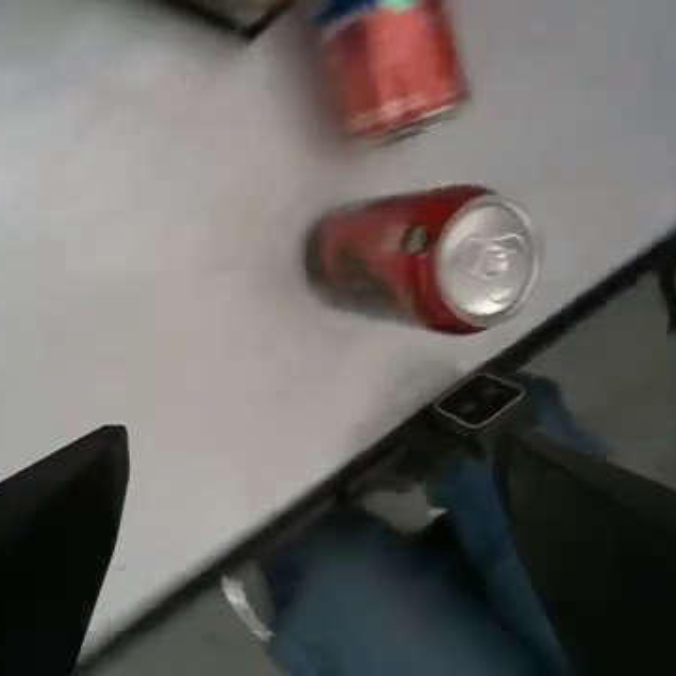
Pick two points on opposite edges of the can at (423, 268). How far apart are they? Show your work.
Real size: about 5.7 cm
Opposite edges: (423, 192), (423, 325)
Apparent size = 325 - 192 = 133 px
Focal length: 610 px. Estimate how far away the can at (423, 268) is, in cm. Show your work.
Depth = focal length * real size / apparent size = 610 * 5.7 / 133 = 26.1 cm
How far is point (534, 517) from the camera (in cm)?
9.2
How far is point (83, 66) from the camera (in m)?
0.30
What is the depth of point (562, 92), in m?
0.40
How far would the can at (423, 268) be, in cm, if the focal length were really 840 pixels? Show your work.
Depth = focal length * real size / apparent size = 840 * 5.7 / 133 = 36.0 cm
